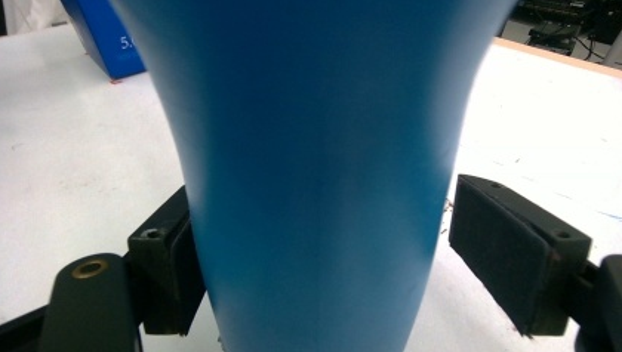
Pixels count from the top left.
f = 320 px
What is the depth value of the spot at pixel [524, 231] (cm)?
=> I'd estimate 7.2 centimeters.
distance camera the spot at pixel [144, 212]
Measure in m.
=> The depth is 0.182 meters.
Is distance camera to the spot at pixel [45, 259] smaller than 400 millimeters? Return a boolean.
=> true
